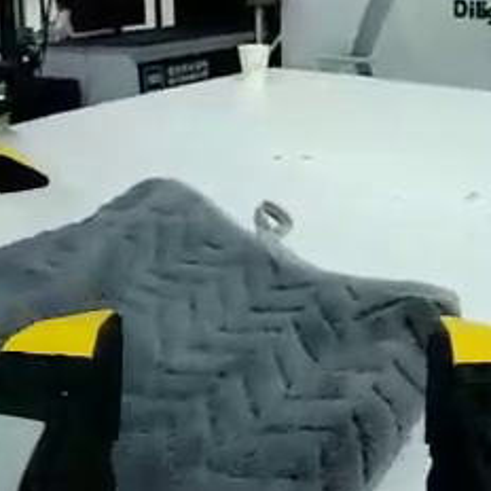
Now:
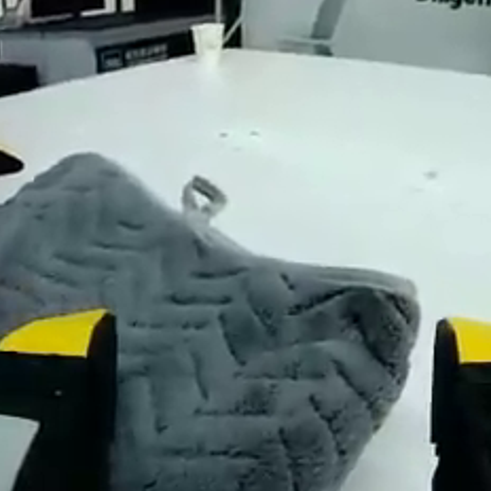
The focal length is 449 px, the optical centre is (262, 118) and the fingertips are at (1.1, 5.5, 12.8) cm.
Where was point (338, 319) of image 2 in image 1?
[394, 323]
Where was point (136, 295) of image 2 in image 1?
[223, 305]
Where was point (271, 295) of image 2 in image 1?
[339, 304]
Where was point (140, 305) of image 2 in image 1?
[227, 314]
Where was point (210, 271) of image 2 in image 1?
[285, 285]
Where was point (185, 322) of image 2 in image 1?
[265, 327]
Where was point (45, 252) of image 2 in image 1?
[139, 269]
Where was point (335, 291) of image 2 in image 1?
[392, 300]
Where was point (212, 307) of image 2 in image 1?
[287, 315]
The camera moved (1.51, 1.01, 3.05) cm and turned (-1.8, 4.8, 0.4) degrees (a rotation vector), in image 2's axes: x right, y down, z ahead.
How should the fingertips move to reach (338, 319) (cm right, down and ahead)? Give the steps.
Match in image 1: (394, 323)
Lens distortion: too large to triangulate
Depth ≈ 13.9 cm
Right of the camera ≈ 2.6 cm
Down from the camera ≈ 6.8 cm
Offset = (right, down, depth) − fingertips = (2.6, 6.8, 13.9) − (1.1, 5.5, 12.8) = (1.5, 1.3, 1.1) cm
Would closing now pinch that exact spot? maybe
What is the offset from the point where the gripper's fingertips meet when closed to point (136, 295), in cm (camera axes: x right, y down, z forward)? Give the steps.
Match in image 1: (223, 305)
Lens distortion: too large to triangulate
Depth ≈ 15.5 cm
Right of the camera ≈ -4.7 cm
Down from the camera ≈ 6.7 cm
Offset = (right, down, depth) − fingertips = (-4.7, 6.7, 15.5) − (1.1, 5.5, 12.8) = (-5.8, 1.2, 2.7) cm
Would closing now pinch that exact spot? no
